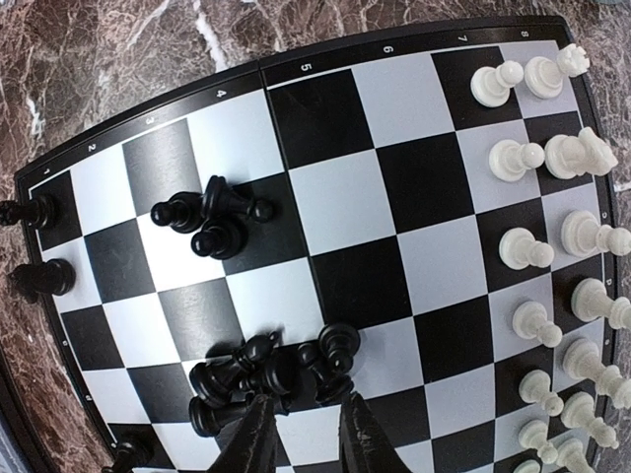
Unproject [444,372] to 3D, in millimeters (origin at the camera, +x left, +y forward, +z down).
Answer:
(-56, 122, 55)

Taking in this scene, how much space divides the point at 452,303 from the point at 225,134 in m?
0.106

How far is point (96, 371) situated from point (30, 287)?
0.179ft

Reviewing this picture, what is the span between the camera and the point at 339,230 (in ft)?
0.391

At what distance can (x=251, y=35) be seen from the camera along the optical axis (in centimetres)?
12.9

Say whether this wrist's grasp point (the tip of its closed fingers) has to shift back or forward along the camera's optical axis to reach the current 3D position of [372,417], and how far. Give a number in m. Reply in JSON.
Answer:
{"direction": "back", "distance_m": 0.017}

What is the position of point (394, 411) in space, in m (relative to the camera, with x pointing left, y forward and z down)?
(-0.037, 0.125, 0.073)

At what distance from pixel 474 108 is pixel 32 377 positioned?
291 millimetres

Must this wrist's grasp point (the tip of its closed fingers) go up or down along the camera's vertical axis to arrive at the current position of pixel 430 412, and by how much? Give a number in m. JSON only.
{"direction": "down", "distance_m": 0.023}

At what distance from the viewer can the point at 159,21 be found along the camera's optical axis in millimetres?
131

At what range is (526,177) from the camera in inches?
4.38

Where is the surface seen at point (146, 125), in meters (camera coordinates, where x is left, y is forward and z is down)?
(0.064, 0.121, -0.045)

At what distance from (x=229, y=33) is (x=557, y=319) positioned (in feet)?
0.628

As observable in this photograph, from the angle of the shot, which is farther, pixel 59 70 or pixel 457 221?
pixel 59 70

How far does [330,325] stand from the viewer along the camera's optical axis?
0.122 meters

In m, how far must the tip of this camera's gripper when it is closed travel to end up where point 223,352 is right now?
0.048

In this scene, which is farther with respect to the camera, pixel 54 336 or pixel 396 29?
pixel 54 336

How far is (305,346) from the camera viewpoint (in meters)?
0.120

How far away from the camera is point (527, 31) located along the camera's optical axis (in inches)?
4.08

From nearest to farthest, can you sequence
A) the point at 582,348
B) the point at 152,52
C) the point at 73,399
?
the point at 582,348, the point at 152,52, the point at 73,399

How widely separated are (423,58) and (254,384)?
13.9cm

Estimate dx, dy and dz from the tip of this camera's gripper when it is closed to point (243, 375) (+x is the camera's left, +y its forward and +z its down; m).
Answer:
(0.024, 0.025, 0.000)

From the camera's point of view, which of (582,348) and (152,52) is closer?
(582,348)

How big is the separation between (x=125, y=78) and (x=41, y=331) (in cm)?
15.4

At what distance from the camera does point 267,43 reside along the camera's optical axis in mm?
129

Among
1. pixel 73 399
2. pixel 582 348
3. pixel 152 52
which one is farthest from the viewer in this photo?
pixel 73 399

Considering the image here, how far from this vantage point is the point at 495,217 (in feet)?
0.374
